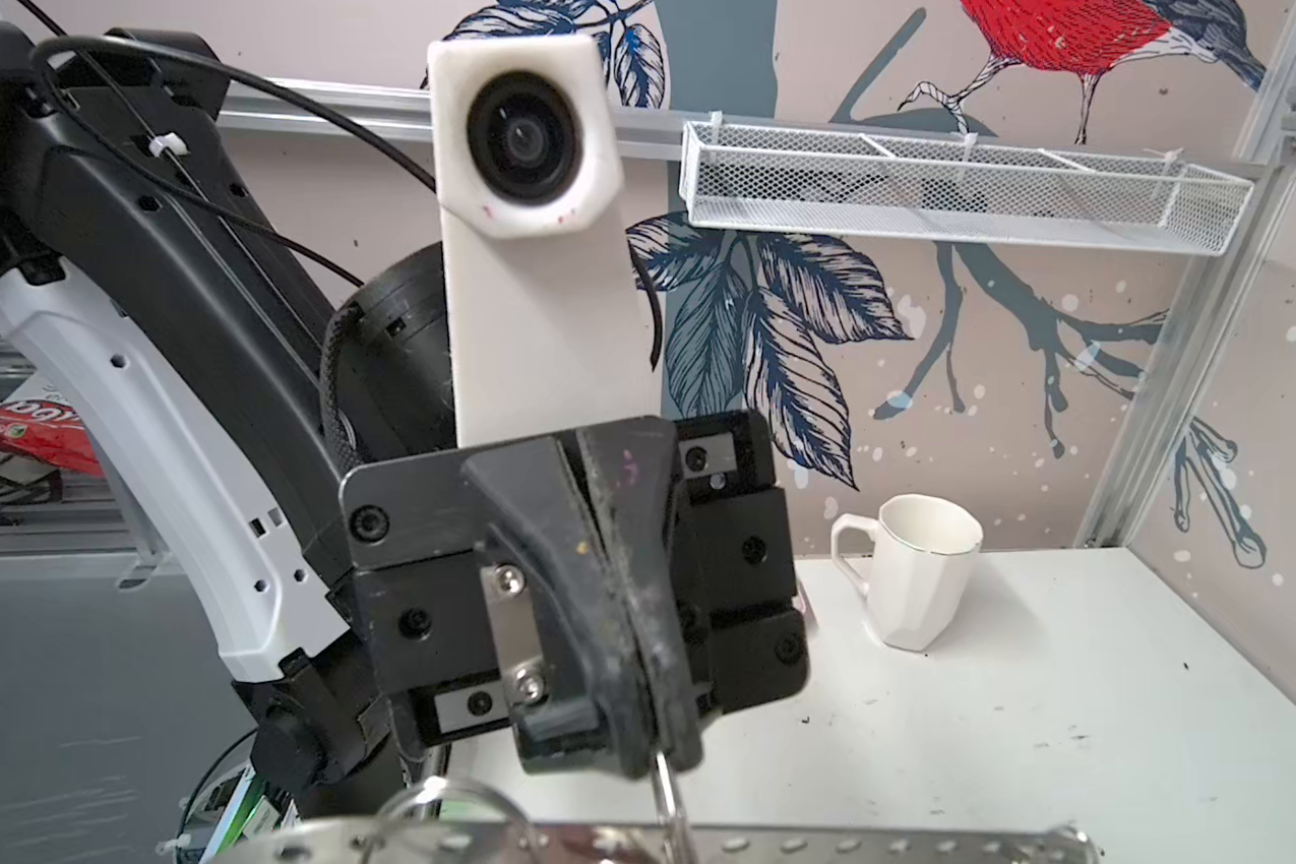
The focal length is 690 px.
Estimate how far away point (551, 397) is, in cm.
16.1
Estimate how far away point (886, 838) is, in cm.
11.9
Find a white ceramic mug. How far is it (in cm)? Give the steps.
Position in the image: (928, 537)
Edge pixels: (872, 627), (921, 495)
Size in pixels = √((921 − 872)² + (627 − 495)²) = 141 px
Physical size ≈ 11.7 cm
Depth = focal length × physical size ÷ size in pixels = 690 × 11.7 ÷ 141 = 57.3 cm
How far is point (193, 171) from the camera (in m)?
0.26
